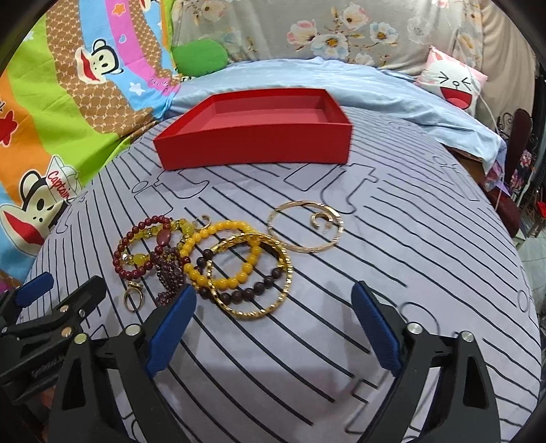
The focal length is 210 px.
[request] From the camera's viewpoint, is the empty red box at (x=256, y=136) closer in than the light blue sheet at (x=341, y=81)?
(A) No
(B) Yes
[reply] (B)
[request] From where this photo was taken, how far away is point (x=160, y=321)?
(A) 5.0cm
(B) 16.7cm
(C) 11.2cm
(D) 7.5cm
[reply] (D)
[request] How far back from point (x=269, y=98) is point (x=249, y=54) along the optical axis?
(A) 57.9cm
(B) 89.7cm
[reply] (A)
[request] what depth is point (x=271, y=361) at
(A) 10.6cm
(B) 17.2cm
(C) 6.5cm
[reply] (A)
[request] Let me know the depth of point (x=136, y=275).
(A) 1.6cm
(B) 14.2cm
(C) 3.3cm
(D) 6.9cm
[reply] (B)
